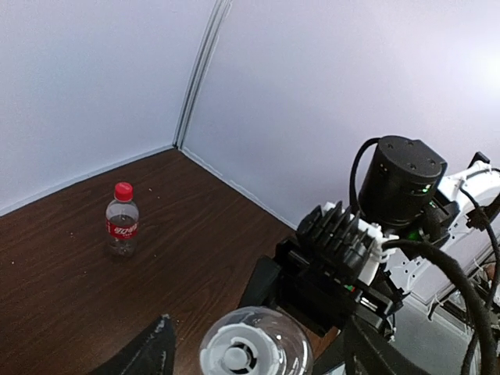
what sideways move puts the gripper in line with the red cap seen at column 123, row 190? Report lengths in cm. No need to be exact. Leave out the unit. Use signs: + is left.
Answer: +22
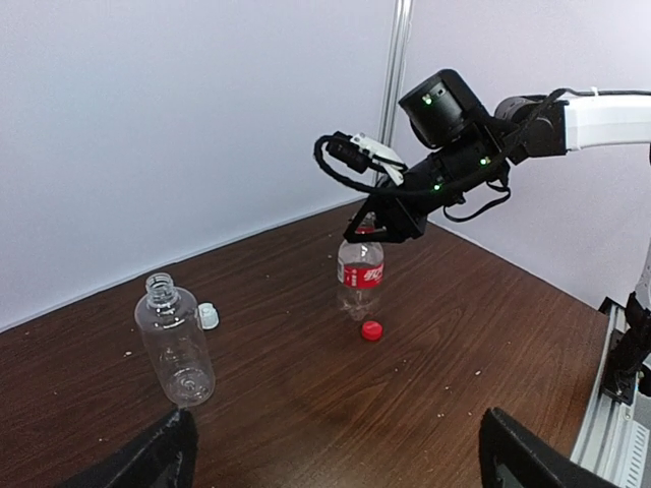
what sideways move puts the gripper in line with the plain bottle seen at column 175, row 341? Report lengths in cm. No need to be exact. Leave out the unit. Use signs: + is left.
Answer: +16
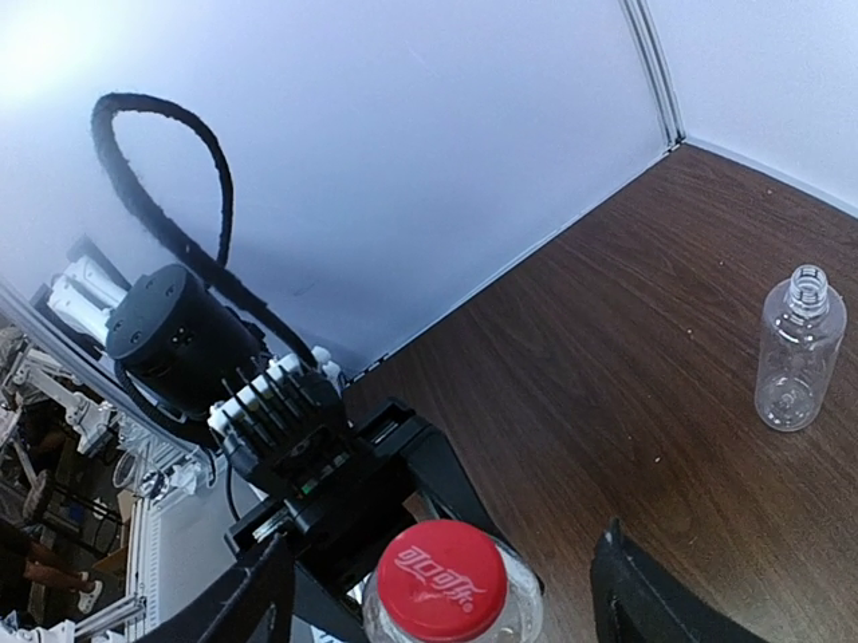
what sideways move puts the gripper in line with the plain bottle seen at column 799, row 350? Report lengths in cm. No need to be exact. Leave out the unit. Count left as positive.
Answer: -25
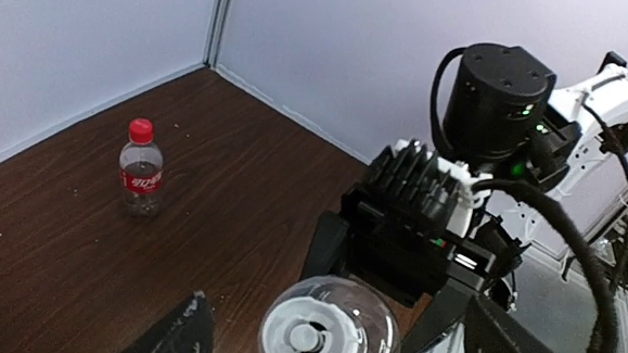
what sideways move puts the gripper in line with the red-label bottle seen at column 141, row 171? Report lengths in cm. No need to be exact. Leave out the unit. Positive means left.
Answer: +25
